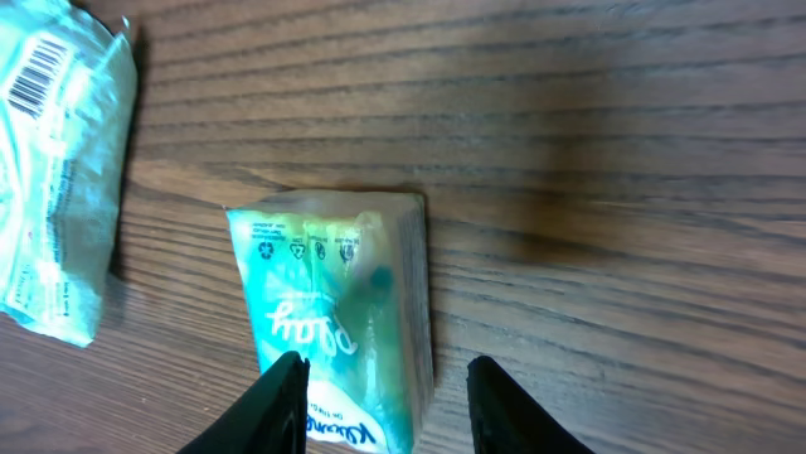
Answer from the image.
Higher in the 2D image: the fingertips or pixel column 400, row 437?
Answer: the fingertips
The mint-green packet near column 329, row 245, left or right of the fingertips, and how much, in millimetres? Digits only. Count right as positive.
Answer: -17
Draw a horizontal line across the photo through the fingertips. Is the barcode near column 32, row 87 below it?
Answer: no
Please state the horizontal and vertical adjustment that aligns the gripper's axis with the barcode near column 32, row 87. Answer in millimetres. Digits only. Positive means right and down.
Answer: (-111, -58)
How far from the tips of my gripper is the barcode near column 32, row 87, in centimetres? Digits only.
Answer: 13.7
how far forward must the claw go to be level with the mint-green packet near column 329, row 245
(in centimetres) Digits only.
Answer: 1.7
